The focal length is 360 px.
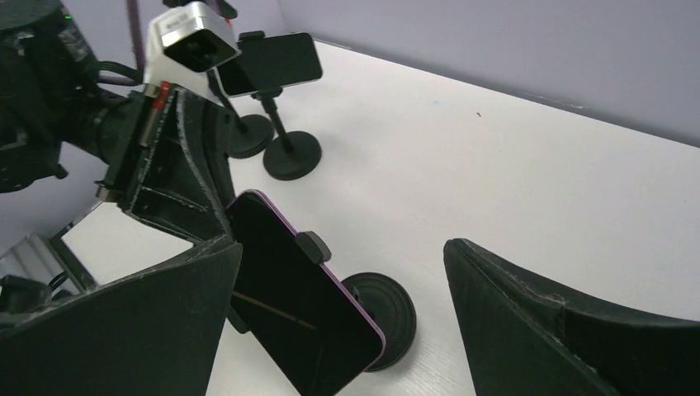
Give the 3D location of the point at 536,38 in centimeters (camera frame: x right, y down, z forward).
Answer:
(30.7, -25.6, 57.0)

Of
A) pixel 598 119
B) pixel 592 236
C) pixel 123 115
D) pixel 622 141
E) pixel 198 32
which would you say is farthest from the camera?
pixel 598 119

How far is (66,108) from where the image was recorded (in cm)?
27.7

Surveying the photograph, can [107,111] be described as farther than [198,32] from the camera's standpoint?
Yes

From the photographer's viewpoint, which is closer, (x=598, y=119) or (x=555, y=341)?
(x=555, y=341)

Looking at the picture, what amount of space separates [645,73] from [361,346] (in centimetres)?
57.6

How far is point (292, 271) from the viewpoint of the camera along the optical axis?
0.793ft

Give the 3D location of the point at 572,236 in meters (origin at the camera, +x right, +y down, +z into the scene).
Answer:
(0.309, 0.055, 0.484)

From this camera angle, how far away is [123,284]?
0.283 ft

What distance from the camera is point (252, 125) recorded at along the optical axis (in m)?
0.72

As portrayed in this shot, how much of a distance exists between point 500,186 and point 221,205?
0.44m

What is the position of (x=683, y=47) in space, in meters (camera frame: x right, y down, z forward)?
(0.439, -0.195, 0.462)

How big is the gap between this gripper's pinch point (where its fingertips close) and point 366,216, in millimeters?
420

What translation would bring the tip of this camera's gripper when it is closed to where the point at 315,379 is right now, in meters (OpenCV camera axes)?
(-0.018, 0.103, 0.085)

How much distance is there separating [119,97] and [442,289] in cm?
42.0

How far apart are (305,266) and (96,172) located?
2.313 feet

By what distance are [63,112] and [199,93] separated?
0.10 meters

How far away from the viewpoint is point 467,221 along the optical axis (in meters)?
0.53

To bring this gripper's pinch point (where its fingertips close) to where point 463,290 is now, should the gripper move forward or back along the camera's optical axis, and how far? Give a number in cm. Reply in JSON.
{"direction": "back", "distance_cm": 2.4}

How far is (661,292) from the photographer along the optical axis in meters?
0.42

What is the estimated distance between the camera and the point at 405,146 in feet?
2.09

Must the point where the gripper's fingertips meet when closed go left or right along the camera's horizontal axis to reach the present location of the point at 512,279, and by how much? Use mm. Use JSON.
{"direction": "right", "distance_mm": 46}

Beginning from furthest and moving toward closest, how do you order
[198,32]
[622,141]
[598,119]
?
[598,119]
[622,141]
[198,32]

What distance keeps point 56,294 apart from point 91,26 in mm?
468

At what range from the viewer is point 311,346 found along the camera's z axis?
23.6cm

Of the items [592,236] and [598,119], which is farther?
[598,119]

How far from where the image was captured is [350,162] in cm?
64.0
